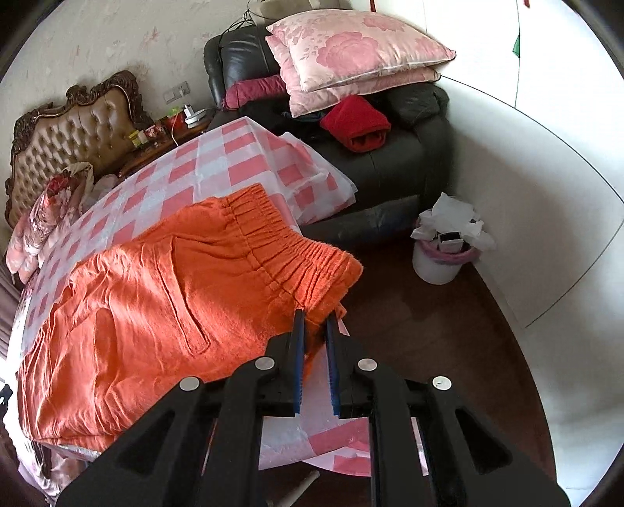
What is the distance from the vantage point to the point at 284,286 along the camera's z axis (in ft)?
0.50

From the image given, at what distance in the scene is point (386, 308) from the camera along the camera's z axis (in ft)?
2.85

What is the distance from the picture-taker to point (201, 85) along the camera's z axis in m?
1.05

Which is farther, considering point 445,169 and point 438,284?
point 438,284

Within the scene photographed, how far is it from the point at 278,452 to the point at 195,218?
0.693 ft

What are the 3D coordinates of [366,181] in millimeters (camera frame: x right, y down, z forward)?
(156, -231, 684)

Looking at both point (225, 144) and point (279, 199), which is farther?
point (225, 144)

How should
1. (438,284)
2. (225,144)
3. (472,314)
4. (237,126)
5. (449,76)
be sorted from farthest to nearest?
(438,284) > (472,314) > (449,76) > (237,126) > (225,144)

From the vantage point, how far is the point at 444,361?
697 mm

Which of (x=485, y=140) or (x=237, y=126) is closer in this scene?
(x=237, y=126)

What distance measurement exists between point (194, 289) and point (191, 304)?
0.01 metres

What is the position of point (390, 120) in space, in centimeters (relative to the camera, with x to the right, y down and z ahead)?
(25.7, -46.7, 68.4)

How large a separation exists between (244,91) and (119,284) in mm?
917

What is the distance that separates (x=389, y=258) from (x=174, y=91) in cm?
155.3

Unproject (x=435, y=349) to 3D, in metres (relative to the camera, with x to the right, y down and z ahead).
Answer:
(0.426, 0.318, 0.734)

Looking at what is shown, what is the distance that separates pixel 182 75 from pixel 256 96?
0.74m

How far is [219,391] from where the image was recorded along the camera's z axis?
0.07m

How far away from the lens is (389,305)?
2.873 ft

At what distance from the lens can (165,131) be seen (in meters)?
1.00

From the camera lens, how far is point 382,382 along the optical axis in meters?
0.07

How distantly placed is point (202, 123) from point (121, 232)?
93.9 centimetres

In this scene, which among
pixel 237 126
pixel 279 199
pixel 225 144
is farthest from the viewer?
pixel 237 126

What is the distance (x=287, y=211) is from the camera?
9.49 inches
